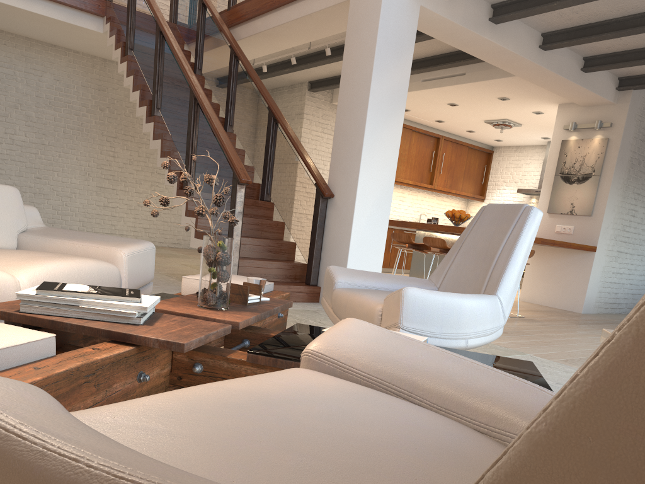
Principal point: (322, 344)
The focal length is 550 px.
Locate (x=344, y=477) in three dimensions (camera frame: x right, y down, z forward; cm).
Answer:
(3, 18, 75)

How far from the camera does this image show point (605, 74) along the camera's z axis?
22.4 ft

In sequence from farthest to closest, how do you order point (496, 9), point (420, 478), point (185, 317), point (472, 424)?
point (496, 9) > point (185, 317) > point (472, 424) > point (420, 478)

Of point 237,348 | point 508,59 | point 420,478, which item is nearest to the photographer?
point 420,478

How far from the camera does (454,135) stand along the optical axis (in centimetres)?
1096

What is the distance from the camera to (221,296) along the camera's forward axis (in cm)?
209

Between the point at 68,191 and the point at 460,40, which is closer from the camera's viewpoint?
the point at 460,40

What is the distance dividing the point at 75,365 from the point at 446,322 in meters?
1.69

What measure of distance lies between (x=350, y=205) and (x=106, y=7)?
16.0 feet

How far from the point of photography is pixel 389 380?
46.6 inches

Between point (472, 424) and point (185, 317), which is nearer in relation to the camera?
point (472, 424)

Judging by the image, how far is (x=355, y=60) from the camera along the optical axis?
4.89m

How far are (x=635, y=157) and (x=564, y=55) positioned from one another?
203 centimetres

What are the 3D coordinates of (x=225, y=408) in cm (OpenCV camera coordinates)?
(-16, 11, 92)

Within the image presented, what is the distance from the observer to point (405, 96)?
4997 millimetres

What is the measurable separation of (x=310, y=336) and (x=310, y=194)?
11.9 feet

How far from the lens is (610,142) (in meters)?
7.22

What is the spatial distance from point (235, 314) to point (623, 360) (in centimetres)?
179

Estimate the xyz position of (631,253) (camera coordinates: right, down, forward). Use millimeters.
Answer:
(4523, -1337, 8039)

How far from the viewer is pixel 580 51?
631cm

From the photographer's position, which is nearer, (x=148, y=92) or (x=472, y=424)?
(x=472, y=424)

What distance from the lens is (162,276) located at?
5.92m

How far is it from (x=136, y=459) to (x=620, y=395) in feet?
1.46
